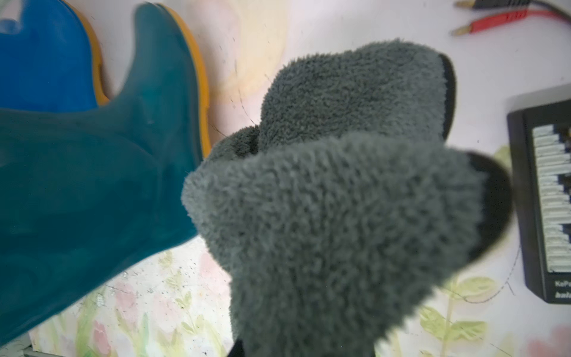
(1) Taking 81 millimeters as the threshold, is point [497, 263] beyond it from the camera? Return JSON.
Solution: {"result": true}
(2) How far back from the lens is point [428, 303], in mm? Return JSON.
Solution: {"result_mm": 209}
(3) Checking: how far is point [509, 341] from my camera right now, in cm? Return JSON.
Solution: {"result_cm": 19.1}
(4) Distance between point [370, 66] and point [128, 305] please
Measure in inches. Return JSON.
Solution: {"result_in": 19.8}
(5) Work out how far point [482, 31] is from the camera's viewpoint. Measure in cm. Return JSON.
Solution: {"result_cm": 17.5}
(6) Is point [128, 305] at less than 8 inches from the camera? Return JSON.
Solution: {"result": false}
